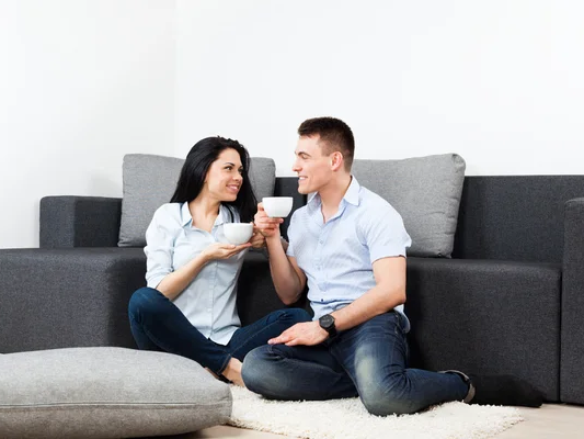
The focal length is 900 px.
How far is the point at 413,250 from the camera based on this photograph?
3.63m

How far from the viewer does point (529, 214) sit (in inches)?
141

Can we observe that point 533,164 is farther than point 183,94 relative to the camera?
No

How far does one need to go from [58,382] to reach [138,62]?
2.97m

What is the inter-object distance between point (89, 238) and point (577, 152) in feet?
7.19

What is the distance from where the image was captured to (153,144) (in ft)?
16.5

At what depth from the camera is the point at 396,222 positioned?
2.92 m

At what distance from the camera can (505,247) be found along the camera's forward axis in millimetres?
3634

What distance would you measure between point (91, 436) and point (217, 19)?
10.4 feet

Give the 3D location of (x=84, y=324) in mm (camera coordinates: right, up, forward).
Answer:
(-770, -389, 3364)

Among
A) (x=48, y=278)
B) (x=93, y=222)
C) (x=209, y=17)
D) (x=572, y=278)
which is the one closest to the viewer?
(x=572, y=278)

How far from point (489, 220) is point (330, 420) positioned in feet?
4.71

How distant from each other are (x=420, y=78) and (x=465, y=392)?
184 cm

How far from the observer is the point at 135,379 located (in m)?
2.35

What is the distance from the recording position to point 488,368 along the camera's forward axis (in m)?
3.09

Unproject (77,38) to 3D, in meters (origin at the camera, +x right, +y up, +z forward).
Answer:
(-1.09, 0.91, 4.57)

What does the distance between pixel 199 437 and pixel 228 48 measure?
2.93m

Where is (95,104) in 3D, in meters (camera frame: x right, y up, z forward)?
(-1.02, 0.59, 4.69)

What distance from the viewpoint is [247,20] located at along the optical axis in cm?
491

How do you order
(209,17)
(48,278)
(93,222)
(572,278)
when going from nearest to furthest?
1. (572,278)
2. (48,278)
3. (93,222)
4. (209,17)

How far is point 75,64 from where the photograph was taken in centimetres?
456

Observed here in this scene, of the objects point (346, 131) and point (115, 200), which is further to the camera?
point (115, 200)

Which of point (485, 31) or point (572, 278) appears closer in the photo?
point (572, 278)
